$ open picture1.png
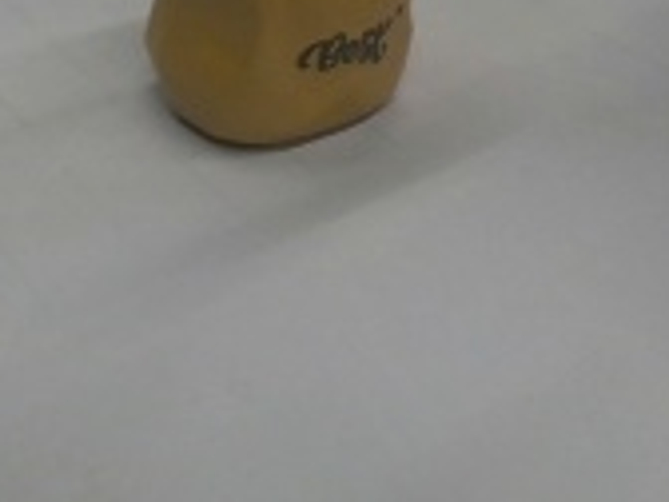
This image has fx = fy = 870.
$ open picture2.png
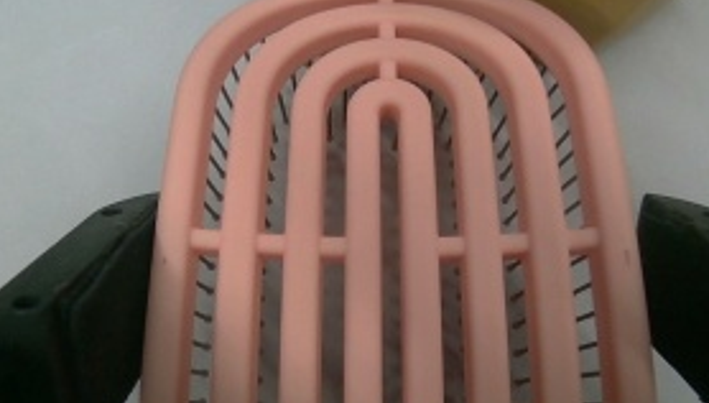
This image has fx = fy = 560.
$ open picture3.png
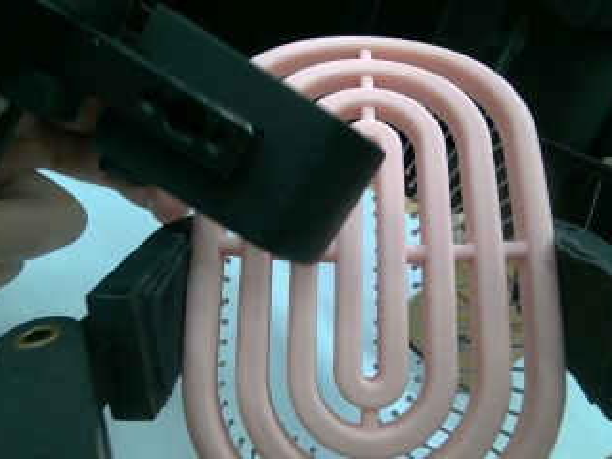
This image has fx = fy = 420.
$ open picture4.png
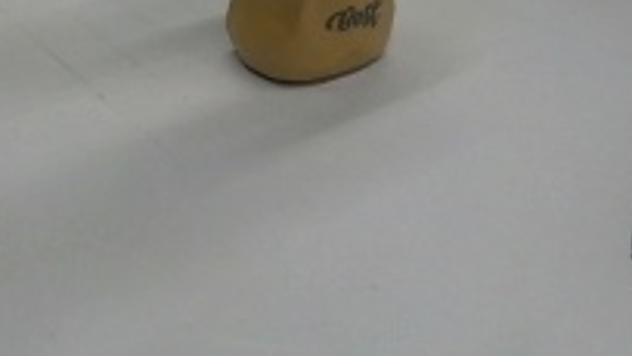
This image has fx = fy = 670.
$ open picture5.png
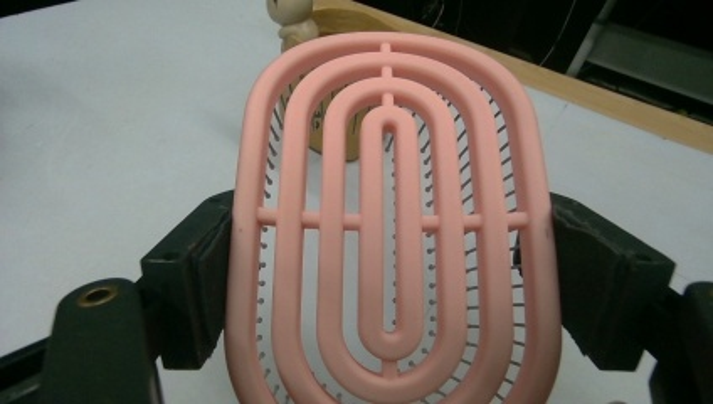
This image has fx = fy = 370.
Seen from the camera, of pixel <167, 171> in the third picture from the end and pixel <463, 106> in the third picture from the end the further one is pixel <463, 106> in the third picture from the end.
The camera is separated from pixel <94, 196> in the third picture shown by 35cm.
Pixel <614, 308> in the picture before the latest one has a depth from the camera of 22cm.
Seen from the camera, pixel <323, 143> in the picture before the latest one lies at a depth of 29cm.
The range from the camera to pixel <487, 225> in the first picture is 25cm.
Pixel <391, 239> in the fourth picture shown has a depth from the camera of 24cm.
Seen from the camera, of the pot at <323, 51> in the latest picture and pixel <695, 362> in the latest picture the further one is the pot at <323, 51> in the latest picture.
